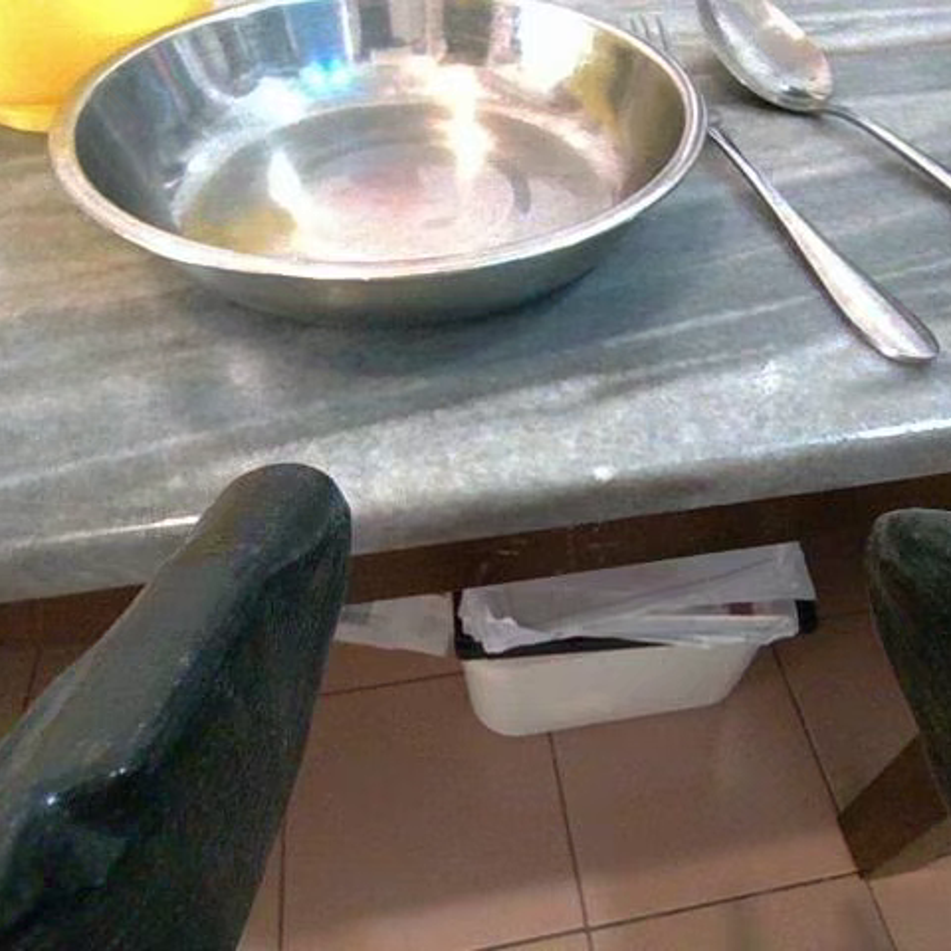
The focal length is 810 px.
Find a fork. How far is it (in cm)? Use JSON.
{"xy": [882, 321], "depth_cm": 19.0}
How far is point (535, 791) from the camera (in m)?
0.83
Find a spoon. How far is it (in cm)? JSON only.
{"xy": [763, 48], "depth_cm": 27.8}
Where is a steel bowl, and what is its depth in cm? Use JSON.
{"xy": [381, 159], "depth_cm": 23.1}
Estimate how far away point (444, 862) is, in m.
0.78
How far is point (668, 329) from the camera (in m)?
0.19
